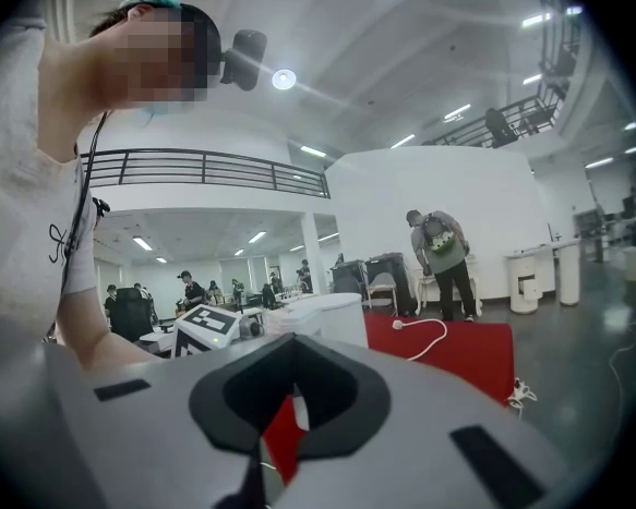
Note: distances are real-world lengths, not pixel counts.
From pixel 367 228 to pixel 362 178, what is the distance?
103.8 centimetres

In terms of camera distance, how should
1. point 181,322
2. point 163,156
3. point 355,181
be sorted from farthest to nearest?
point 355,181 → point 163,156 → point 181,322

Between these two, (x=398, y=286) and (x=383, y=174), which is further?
(x=383, y=174)

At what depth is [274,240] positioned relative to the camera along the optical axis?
4903 mm

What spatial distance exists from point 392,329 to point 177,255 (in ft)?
18.497

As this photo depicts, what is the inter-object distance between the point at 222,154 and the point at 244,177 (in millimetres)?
642

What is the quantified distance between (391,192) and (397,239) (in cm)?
84.7

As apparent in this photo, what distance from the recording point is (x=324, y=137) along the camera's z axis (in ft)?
13.413

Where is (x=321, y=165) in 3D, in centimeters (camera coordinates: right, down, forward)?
(11.7, -243.9, 418.7)

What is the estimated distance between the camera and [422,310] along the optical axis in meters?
2.254

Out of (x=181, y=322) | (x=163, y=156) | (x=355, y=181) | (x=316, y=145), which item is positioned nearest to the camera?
(x=181, y=322)

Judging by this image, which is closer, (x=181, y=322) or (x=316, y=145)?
(x=181, y=322)

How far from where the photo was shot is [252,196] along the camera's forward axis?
2.685 metres

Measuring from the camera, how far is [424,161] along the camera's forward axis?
2.273 metres

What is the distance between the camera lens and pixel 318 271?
319.7cm

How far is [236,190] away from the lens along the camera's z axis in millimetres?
2510

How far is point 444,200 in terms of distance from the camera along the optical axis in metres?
2.129

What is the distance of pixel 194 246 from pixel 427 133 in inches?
319.90

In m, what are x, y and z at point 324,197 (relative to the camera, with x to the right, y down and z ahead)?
(0.162, -1.318, 3.725)

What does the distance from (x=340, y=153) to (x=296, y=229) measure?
264.3 centimetres

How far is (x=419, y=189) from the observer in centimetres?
239.3

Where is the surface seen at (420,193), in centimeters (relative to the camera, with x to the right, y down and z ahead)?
(167.2, -98.2, 238.8)
